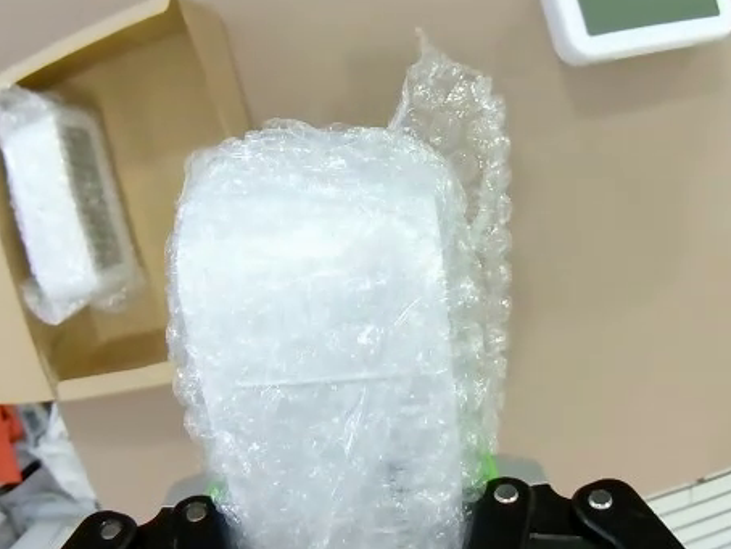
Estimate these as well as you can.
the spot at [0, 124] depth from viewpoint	35.4 centimeters
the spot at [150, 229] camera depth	44.6 centimeters
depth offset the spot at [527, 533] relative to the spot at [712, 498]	-49.8 centimeters
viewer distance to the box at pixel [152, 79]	42.0 centimeters
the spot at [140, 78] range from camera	42.1 centimeters
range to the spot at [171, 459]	49.1 centimeters
